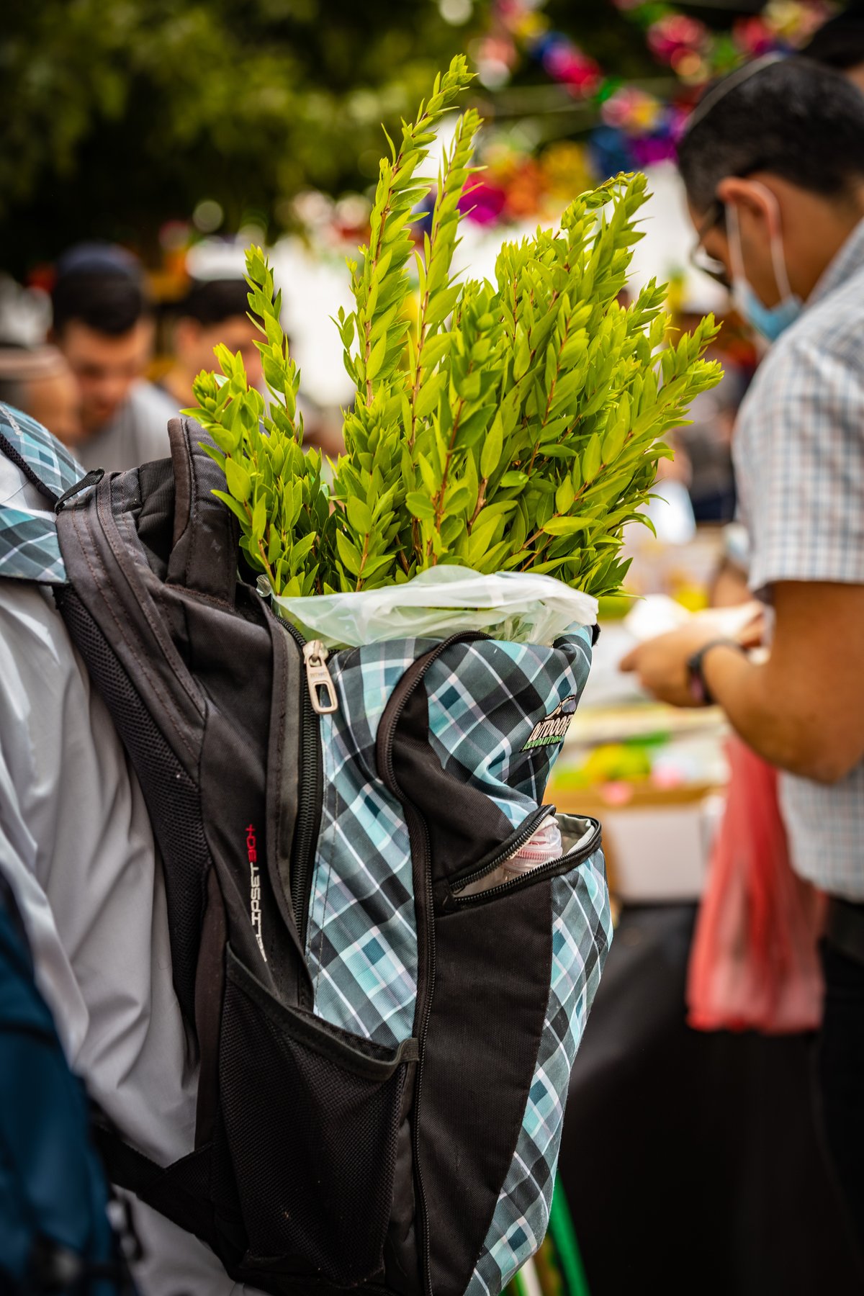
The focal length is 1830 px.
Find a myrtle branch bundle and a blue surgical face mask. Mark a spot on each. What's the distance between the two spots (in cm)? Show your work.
Myrtle branch bundle: at (463, 395), depth ≈ 112.5 cm
Blue surgical face mask: at (747, 291), depth ≈ 186.7 cm
Gap across the image ≈ 36.6 cm
Depth gap = 186.7 - 112.5 = 74.2 cm
Total distance = √(gap across the image² + depth gap²) = √(36.6² + 74.2²) = 82.7 cm
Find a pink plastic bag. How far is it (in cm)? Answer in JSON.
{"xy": [754, 919], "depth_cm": 213.9}
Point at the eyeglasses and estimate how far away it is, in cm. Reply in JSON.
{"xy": [700, 250], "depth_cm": 192.2}
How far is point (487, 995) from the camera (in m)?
1.136
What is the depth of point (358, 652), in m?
1.144
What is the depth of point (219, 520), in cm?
115.0
